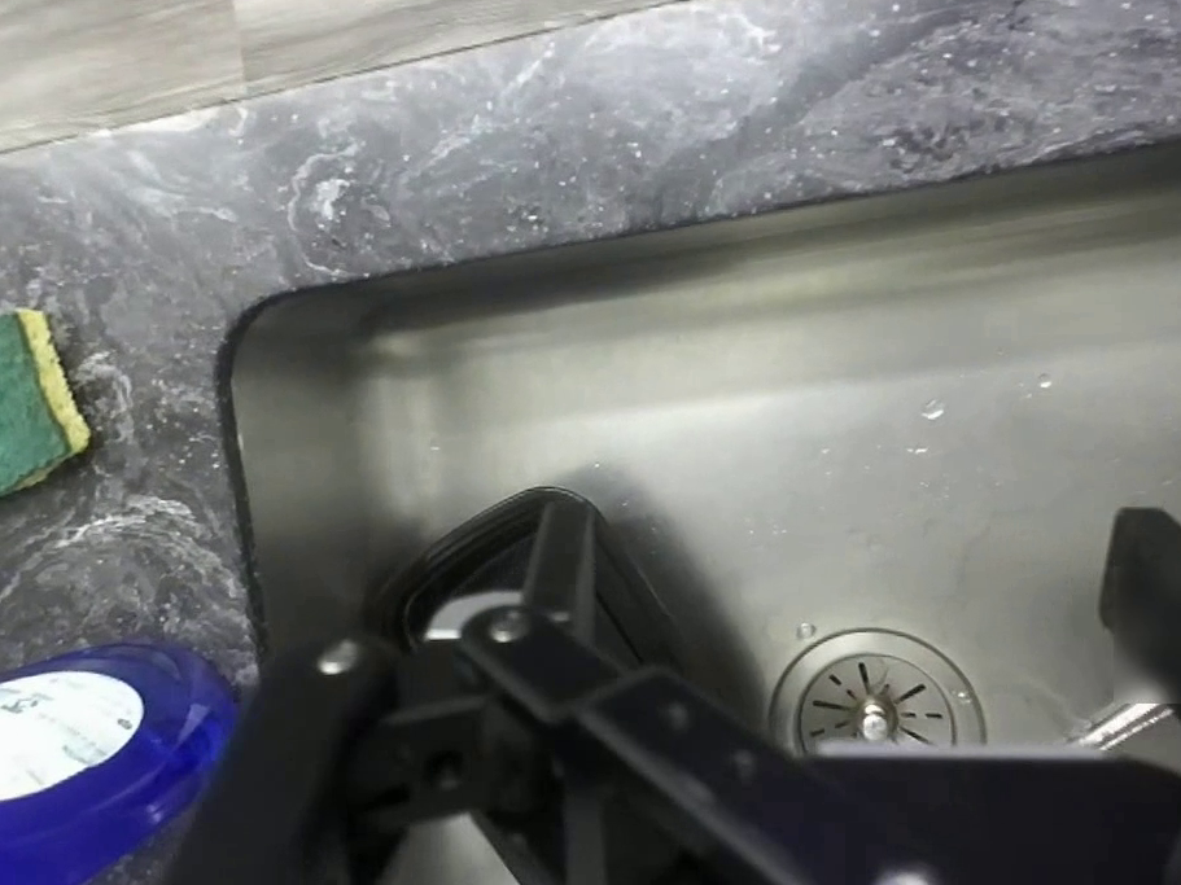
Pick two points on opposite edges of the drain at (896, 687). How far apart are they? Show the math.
Physical size ≈ 10.4 cm
Edge pixels: (775, 693), (968, 685)
Size in the image = √((968 − 775)² + (693 − 685)²) = 193 px
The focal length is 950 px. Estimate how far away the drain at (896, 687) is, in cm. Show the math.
Depth = focal length × physical size / size in the image = 950 × 10.4 / 193 = 51.2 cm
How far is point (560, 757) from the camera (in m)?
0.099
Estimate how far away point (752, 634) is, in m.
0.530
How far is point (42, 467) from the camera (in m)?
0.500
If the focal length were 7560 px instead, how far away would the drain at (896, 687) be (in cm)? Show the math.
Depth = focal length × physical size / size in the image = 7560 × 10.4 / 193 = 407.4 cm
